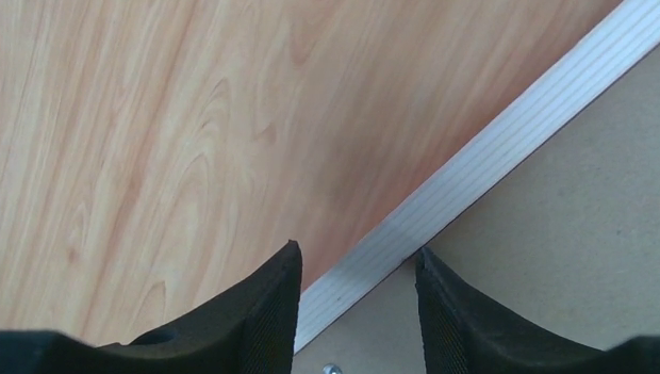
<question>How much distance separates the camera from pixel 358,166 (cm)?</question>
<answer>Roughly 16.7 cm.</answer>
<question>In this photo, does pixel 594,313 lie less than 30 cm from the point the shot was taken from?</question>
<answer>Yes.</answer>
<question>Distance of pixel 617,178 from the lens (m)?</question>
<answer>Roughly 0.126 m.</answer>
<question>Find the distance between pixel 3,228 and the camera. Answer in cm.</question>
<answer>Roughly 24.5 cm.</answer>
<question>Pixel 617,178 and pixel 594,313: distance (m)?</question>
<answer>Roughly 0.041 m.</answer>
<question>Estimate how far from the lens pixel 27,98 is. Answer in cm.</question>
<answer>Roughly 22.5 cm.</answer>
